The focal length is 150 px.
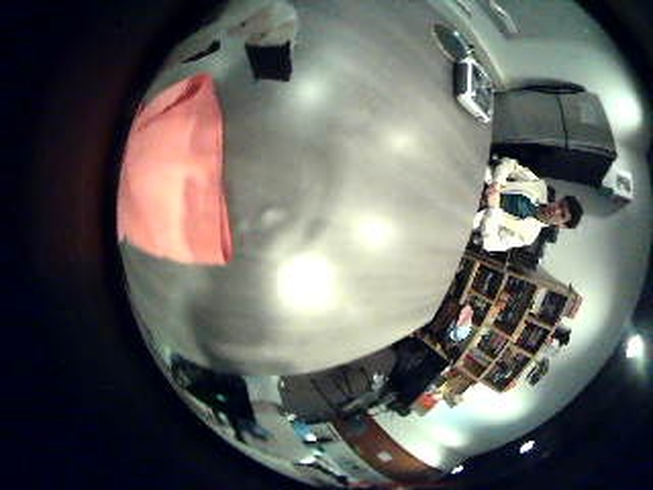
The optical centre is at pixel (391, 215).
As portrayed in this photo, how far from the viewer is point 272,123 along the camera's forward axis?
0.136m

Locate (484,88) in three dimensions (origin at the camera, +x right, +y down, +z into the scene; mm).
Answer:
(269, -368, 315)

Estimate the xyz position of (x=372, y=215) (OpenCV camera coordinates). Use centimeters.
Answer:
(-3.2, -0.1, 24.7)

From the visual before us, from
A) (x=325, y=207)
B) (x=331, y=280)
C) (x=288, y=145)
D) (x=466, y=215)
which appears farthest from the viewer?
(x=466, y=215)

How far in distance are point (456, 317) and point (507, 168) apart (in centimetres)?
128.3

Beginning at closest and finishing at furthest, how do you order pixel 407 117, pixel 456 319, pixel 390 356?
pixel 407 117
pixel 456 319
pixel 390 356

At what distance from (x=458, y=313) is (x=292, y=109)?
1.614m

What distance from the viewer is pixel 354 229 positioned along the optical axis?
0.233 meters

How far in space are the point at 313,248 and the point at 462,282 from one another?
2.196 metres

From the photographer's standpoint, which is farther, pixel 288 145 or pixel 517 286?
pixel 517 286

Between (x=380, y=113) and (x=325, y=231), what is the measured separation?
20.2 centimetres

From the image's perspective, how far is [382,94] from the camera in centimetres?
21.0

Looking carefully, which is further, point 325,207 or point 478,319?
point 478,319

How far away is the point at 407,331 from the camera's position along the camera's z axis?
0.397 metres

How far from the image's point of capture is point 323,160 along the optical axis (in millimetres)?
185

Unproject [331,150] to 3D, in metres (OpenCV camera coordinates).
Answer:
(-0.081, -0.088, 0.188)

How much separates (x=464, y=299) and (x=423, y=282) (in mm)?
1767

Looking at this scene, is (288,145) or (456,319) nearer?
(288,145)

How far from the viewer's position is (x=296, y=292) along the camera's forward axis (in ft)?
0.634

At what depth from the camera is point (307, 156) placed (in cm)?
17.1

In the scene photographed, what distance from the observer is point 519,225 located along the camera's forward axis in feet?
2.559

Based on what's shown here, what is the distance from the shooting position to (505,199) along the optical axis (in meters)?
0.857

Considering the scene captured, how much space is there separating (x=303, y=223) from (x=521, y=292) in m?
2.111
